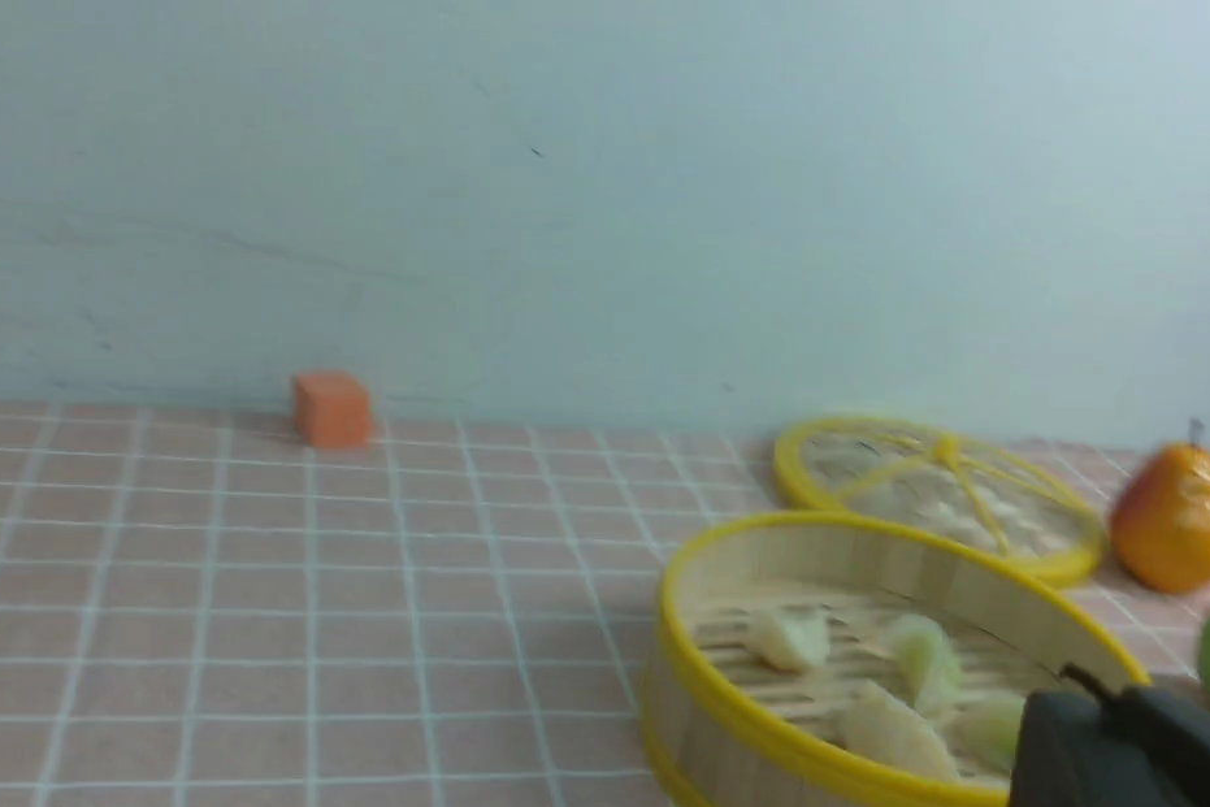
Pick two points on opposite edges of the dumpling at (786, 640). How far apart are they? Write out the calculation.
Real span ≈ 4.0 cm
Endpoints: (746, 640), (829, 640)
Apparent span = 829 − 746 = 83 px
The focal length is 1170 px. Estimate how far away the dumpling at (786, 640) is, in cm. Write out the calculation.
Depth = focal length × real span ÷ apparent span = 1170 × 4.0 ÷ 83 = 56.4 cm
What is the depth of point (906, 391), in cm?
87.2
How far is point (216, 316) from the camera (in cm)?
73.0
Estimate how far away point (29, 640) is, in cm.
51.6
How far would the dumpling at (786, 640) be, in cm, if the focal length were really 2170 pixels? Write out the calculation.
Depth = focal length × real span ÷ apparent span = 2170 × 4.0 ÷ 83 = 104.6 cm
